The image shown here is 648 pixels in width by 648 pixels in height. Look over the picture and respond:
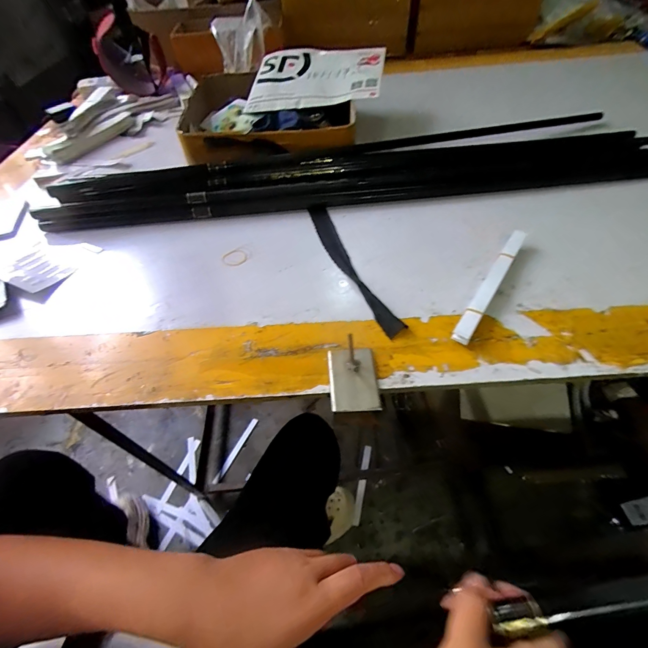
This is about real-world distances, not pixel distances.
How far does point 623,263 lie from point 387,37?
116.6cm

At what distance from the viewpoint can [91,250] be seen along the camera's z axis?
57.5 cm

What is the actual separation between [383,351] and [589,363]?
244mm

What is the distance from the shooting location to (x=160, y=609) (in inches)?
8.85

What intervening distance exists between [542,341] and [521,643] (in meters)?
0.31

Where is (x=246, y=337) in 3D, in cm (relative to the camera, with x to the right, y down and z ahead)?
(-10.5, 1.9, 45.2)

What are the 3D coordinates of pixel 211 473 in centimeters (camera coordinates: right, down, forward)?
(-33.7, 45.0, 100.3)

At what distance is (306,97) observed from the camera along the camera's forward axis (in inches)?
30.89

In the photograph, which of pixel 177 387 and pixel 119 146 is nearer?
pixel 177 387

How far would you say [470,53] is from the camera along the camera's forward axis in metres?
1.04

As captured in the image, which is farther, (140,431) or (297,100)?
(140,431)

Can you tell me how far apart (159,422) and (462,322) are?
108.2 centimetres

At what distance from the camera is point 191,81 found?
3.327 ft

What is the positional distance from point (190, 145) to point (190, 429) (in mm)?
860

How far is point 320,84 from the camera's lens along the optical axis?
2.603 ft

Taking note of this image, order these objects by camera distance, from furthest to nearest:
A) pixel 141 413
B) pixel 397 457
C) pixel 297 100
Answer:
pixel 141 413 → pixel 397 457 → pixel 297 100

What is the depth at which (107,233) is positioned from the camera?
0.61m

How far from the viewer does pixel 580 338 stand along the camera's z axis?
16.84 inches

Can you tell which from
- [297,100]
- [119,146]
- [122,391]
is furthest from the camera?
[119,146]

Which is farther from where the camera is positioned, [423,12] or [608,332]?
[423,12]

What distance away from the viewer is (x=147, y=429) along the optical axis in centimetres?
113.5

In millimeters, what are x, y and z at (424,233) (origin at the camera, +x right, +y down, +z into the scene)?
(172, -155, 575)

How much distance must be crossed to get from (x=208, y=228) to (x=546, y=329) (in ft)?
1.84
